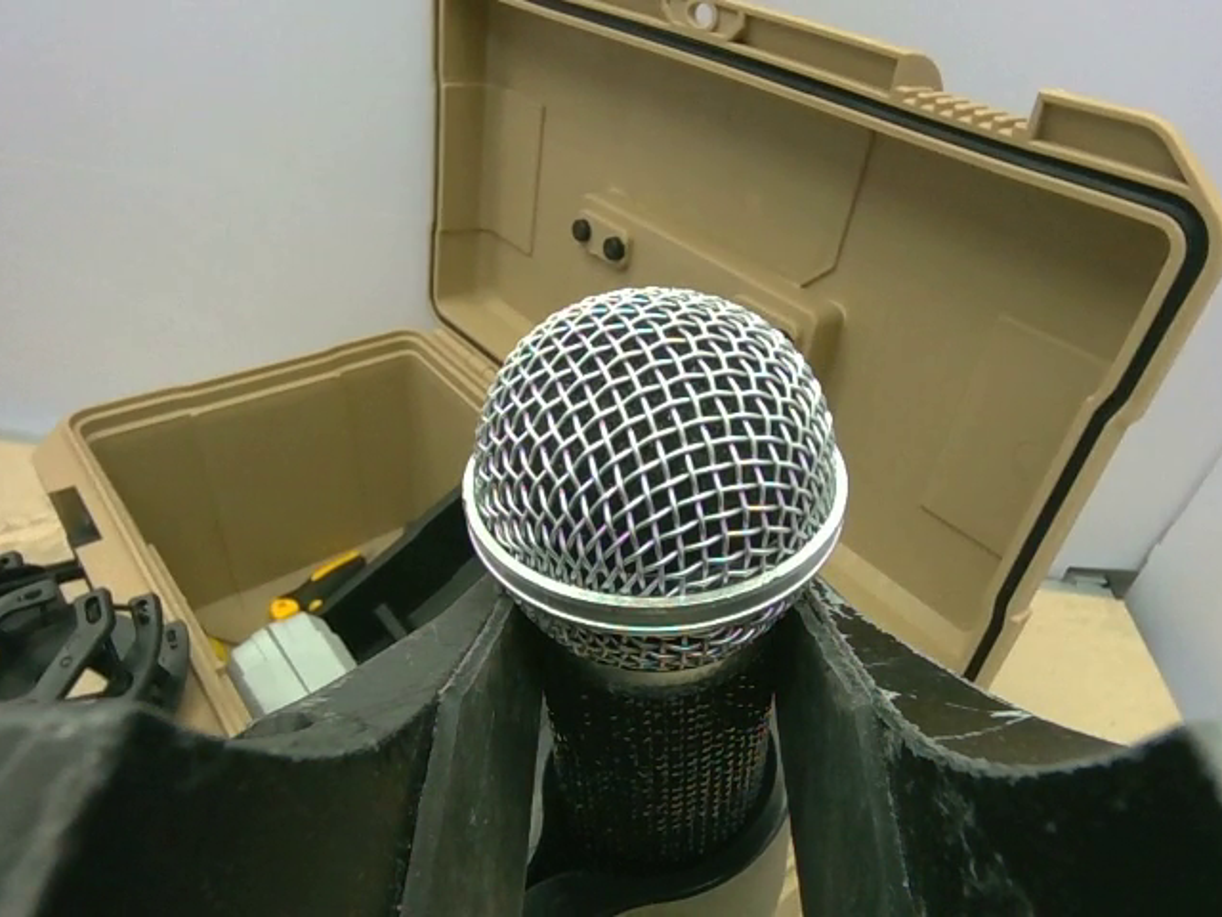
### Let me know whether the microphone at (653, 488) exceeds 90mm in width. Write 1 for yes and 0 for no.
0

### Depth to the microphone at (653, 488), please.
About 94mm

